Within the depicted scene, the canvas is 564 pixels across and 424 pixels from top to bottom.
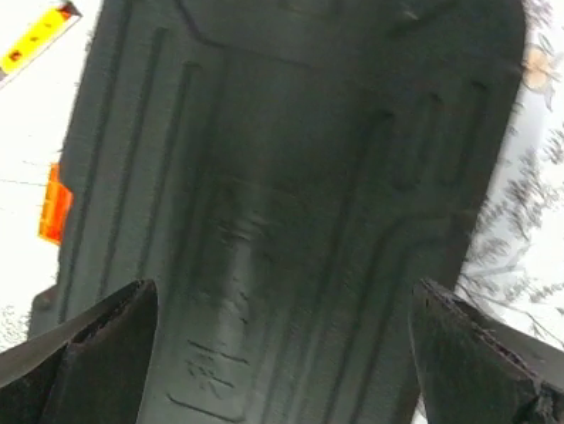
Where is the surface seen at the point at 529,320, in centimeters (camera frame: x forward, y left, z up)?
(22.9, -10.3, -4.5)

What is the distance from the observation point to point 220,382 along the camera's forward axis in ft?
0.607

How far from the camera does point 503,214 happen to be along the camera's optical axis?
0.227 meters

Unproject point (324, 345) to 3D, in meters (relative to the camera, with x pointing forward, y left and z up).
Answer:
(0.178, -0.014, -0.043)

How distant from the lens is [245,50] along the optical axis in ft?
0.570

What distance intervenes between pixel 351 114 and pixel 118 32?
8.0cm

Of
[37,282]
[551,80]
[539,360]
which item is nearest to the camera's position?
[539,360]

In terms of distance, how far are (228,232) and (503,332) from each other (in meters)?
0.099

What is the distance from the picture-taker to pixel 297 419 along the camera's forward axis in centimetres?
18.1

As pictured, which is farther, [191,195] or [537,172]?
[537,172]

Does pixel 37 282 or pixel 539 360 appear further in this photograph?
pixel 37 282

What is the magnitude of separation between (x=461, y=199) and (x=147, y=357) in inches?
4.00

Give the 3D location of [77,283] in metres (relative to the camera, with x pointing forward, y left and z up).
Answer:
(0.192, 0.071, -0.025)

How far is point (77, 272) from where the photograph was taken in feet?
0.627

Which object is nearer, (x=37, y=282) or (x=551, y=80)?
(x=551, y=80)

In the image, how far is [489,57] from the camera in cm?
16.3

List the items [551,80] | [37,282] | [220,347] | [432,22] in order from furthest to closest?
[37,282] → [551,80] → [220,347] → [432,22]

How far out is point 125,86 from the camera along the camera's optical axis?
18.2 centimetres

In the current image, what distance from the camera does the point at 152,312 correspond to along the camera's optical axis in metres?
0.148

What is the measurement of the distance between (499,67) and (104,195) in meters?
0.130

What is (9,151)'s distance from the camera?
10.48 inches
